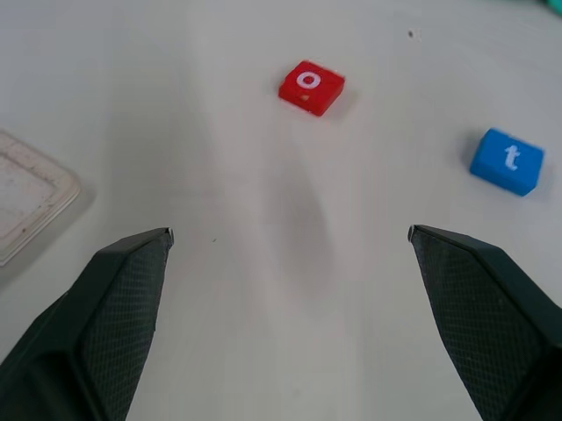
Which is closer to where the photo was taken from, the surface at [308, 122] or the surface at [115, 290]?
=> Checking the surface at [308, 122] against the surface at [115, 290], the one with less depth is the surface at [115, 290].
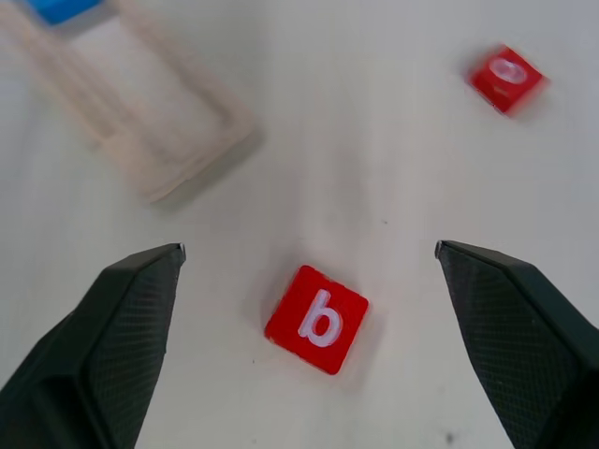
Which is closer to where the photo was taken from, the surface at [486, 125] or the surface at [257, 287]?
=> Checking the surface at [486, 125] against the surface at [257, 287], the one with less depth is the surface at [257, 287].
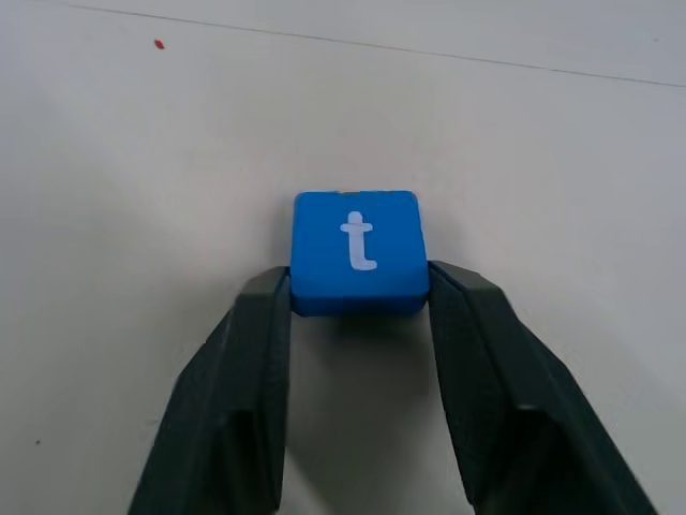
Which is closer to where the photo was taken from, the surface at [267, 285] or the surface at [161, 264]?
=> Checking the surface at [267, 285] against the surface at [161, 264], the one with less depth is the surface at [267, 285].
